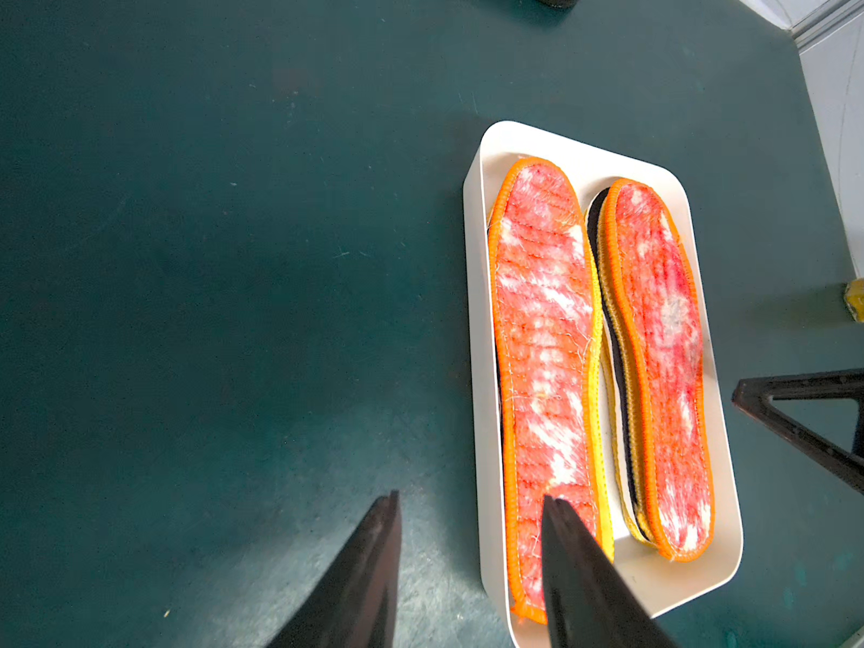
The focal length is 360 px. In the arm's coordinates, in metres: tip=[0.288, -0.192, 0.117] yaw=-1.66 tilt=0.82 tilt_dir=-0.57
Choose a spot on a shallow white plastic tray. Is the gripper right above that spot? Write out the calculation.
Shallow white plastic tray: at (665, 584)
Where the gripper would land: (384, 466)
Offset right in the picture ≈ 0.172 m
Offset up in the picture ≈ -0.074 m
Picture right, in the arm's axes = (cos(yaw), sin(yaw)) = (cos(-1.66), sin(-1.66)) = (-0.089, -0.996)
Picture up, in the arm's axes = (-sin(yaw), cos(yaw)) = (0.996, -0.089)
Move = offset right * picture right + offset up * picture up = 0.172 * (-0.089, -0.996) + (-0.074) * (0.996, -0.089) = (-0.089, -0.165) m
Target = tip + move = (0.288, -0.192) + (-0.089, -0.165) = (0.199, -0.357) m
Length of the move = sqrt((-0.089)^2 + (-0.165)^2) = 0.187 m
Lined up (within 0.02 m)? 0.187 >= 0.02, so no
